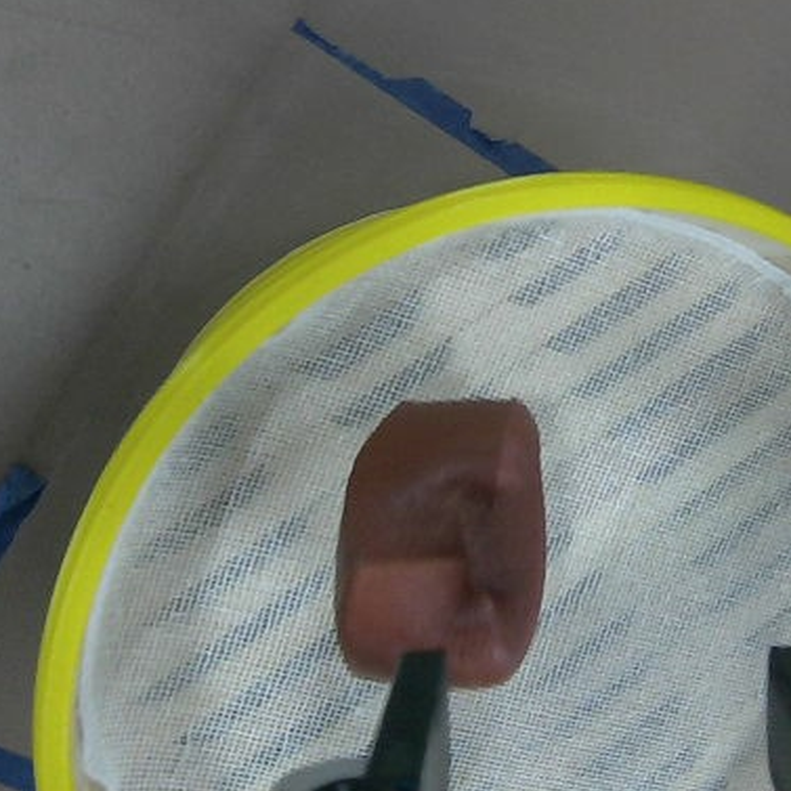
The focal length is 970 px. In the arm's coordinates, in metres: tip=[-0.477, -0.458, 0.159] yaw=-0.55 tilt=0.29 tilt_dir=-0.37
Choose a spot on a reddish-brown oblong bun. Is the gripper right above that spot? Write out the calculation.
Reddish-brown oblong bun: at (443, 536)
Going straight down, the gripper lands at: (518, 610)
Error right in the picture ≈ -0.015 m
Error up in the picture ≈ 0.018 m
Picture right, in the arm's axes = (cos(yaw), sin(yaw)) = (cos(-0.55), sin(-0.55)) = (0.853, -0.523)
Picture up, in the arm's axes = (-sin(yaw), cos(yaw)) = (0.523, 0.853)
Move = error right × picture right + error up × picture up = -0.015 × (0.853, -0.523) + 0.018 × (0.523, 0.853) = (-0.003, 0.023) m
Goal = tip + move = (-0.477, -0.458) + (-0.003, 0.023) = (-0.480, -0.435) m
Distance to move = √((-0.003)² + 0.023²) = 0.023 m
Lined up (within 0.02 m)? 0.023 ≥ 0.02, so no
